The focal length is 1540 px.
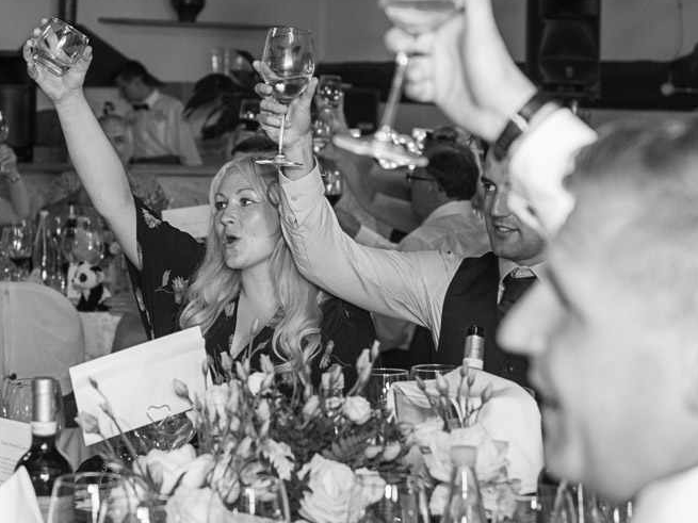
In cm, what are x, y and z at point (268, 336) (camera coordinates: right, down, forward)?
(-18, 16, 335)

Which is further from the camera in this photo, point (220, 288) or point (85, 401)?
point (220, 288)

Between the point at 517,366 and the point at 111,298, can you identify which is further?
the point at 111,298

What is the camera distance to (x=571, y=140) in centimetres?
139

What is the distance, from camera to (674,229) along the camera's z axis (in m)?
1.12

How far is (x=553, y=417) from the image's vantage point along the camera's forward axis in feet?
3.98

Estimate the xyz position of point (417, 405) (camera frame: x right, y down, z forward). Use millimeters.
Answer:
(99, 208, 2248)

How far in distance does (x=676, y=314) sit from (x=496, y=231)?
2029 millimetres

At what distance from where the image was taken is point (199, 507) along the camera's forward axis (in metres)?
1.76

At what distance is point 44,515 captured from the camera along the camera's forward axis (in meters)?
2.02

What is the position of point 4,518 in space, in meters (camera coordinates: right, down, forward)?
(-0.39, 0.29, 1.75)

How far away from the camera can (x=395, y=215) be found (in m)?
7.73

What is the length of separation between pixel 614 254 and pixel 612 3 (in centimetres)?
1059

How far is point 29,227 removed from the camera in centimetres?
597

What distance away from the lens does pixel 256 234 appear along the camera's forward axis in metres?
3.34

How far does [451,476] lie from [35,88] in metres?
8.73

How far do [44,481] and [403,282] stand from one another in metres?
1.35

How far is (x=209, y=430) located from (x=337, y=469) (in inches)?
7.3

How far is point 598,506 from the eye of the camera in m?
1.92

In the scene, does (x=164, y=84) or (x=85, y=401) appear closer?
(x=85, y=401)

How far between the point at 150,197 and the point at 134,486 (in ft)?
14.8

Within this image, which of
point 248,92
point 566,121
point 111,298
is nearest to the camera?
point 566,121

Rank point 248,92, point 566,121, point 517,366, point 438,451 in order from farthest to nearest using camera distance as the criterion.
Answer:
point 248,92 > point 517,366 > point 438,451 > point 566,121
